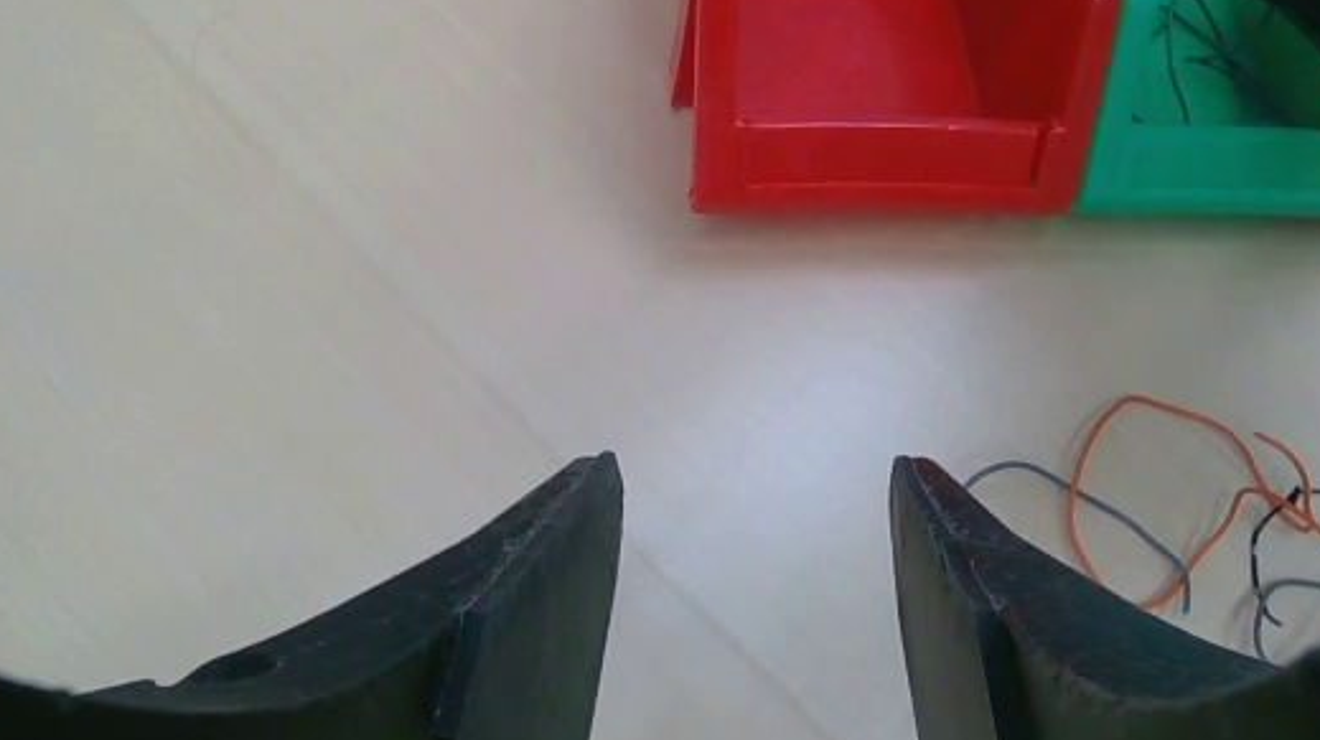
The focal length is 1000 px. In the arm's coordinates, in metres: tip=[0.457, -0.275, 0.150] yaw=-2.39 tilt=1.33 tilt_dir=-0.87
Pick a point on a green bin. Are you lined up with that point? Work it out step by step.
Green bin: pixel (1280, 141)
Where the gripper would land if lowered straight down: (677, 629)
Gap right in the picture ≈ 0.182 m
Gap up in the picture ≈ 0.148 m
Picture right, in the arm's axes = (cos(yaw), sin(yaw)) = (cos(-2.39), sin(-2.39)) = (-0.731, -0.683)
Picture up, in the arm's axes = (-sin(yaw), cos(yaw)) = (0.683, -0.731)
Move = gap right × picture right + gap up × picture up = 0.182 × (-0.731, -0.683) + 0.148 × (0.683, -0.731) = (-0.032, -0.232) m
Goal = tip + move = (0.457, -0.275) + (-0.032, -0.232) = (0.425, -0.507) m
Length of the move = √((-0.032)² + (-0.232)²) = 0.234 m
Lined up (within 0.02 m)? 0.234 ≥ 0.02, so no
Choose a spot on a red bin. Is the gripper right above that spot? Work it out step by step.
Red bin: pixel (896, 39)
Where the gripper would land if lowered straight down: (677, 629)
Gap right in the picture ≈ 0.069 m
Gap up in the picture ≈ 0.205 m
Picture right, in the arm's axes = (cos(yaw), sin(yaw)) = (cos(-2.39), sin(-2.39)) = (-0.731, -0.683)
Picture up, in the arm's axes = (-sin(yaw), cos(yaw)) = (0.683, -0.731)
Move = gap right × picture right + gap up × picture up = 0.069 × (-0.731, -0.683) + 0.205 × (0.683, -0.731) = (0.090, -0.197) m
Goal = tip + move = (0.457, -0.275) + (0.090, -0.197) = (0.547, -0.472) m
Length of the move = √(0.090² + (-0.197)²) = 0.217 m
Lined up (within 0.02 m)? 0.217 ≥ 0.02, so no
